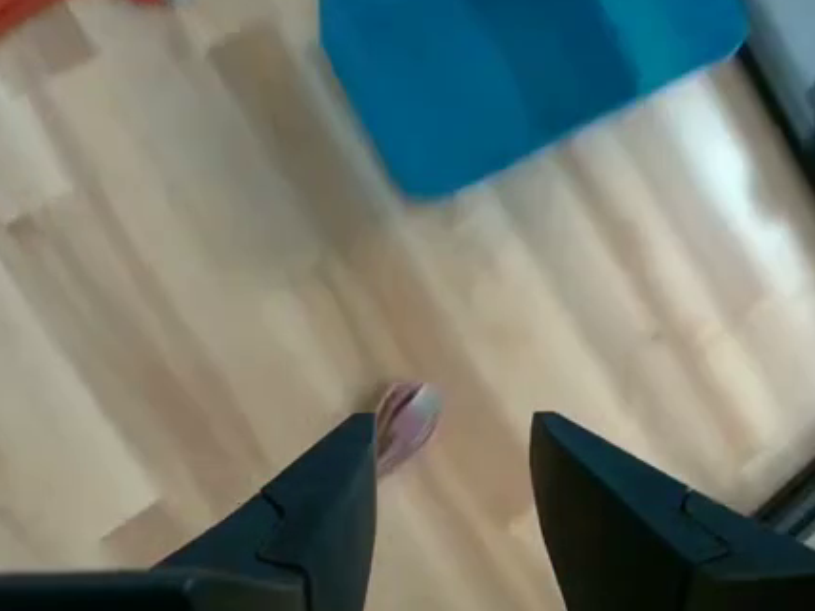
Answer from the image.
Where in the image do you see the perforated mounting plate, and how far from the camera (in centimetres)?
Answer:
No perforated mounting plate in this image
